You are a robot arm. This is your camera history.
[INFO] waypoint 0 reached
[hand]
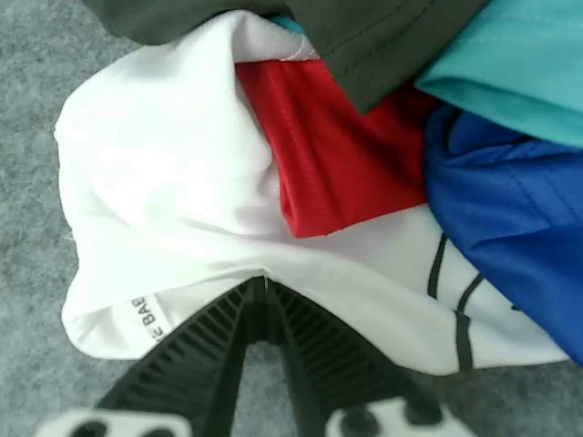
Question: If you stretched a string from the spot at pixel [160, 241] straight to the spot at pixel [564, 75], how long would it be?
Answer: 11.8 cm

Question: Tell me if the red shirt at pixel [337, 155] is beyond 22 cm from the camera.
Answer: no

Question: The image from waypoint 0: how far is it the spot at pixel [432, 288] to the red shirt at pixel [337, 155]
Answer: 5.4 cm

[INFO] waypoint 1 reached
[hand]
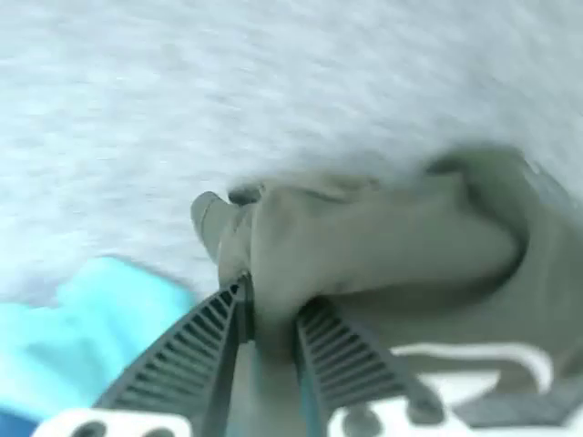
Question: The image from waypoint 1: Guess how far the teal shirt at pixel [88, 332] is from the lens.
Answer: 24.7 cm

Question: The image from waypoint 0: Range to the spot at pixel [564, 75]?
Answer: 9.7 cm

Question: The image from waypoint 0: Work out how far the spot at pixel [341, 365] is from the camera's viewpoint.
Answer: 9.2 cm

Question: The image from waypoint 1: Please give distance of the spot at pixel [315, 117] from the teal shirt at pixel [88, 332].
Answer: 18.8 cm

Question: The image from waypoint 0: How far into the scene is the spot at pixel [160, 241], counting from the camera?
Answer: 12.9 cm

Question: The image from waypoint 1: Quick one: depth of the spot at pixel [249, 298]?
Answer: 12.1 cm

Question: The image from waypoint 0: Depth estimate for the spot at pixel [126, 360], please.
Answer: 14.1 cm

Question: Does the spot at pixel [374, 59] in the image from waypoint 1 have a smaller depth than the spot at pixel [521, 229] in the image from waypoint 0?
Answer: no

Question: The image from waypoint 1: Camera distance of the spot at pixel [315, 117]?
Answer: 25.0 cm

